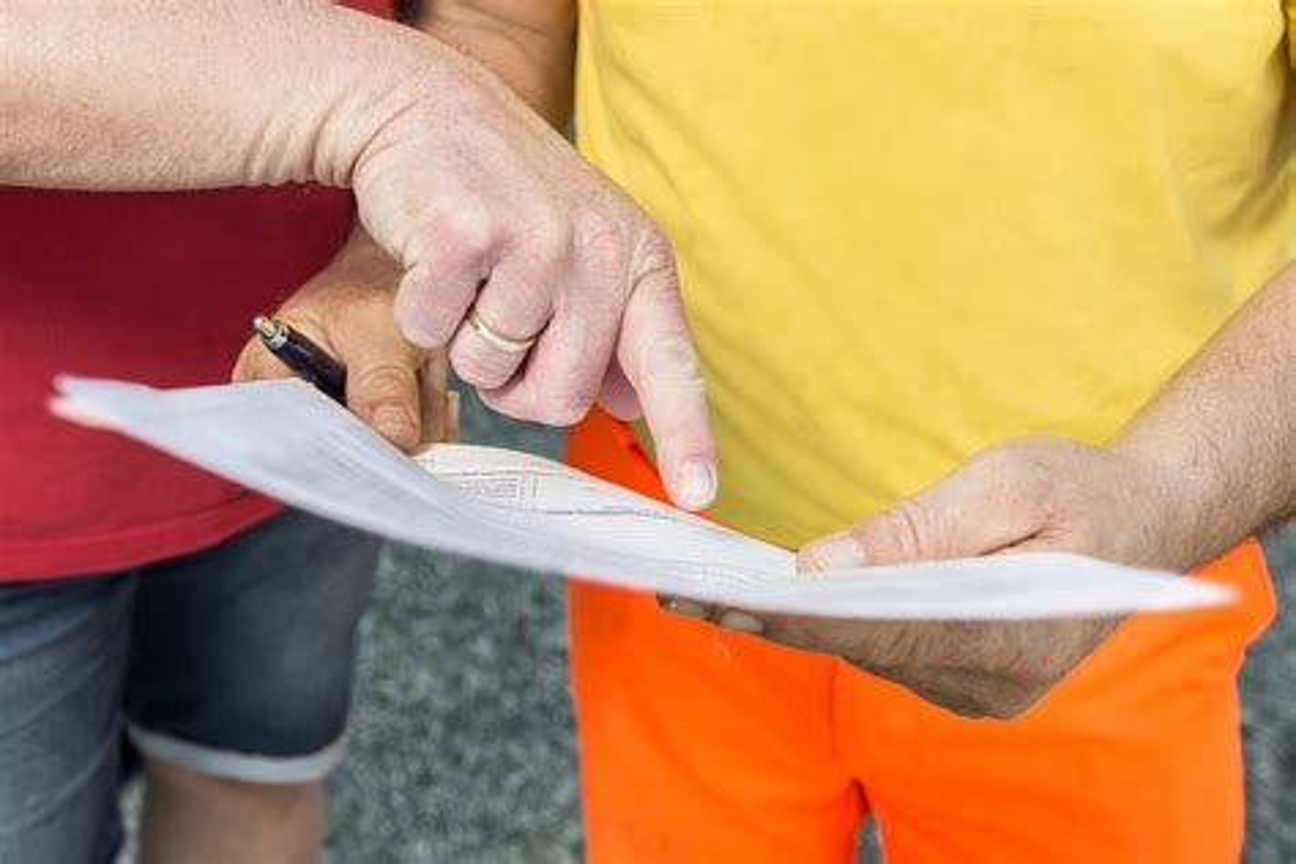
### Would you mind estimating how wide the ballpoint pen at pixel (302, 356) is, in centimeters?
My estimate is 1.3 centimetres.

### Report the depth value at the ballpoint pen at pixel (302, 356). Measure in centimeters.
It's 104.2 centimetres away.

